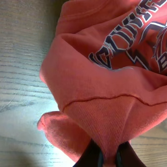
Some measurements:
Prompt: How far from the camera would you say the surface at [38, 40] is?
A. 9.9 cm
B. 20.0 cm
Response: B

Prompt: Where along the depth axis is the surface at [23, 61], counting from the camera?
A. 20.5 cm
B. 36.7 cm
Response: A

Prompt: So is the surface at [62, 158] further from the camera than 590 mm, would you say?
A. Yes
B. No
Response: B

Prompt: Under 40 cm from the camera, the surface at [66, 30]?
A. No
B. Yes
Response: B

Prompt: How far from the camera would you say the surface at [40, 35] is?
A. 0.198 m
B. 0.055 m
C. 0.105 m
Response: A

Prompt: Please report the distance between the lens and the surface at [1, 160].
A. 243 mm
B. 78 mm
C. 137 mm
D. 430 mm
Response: A

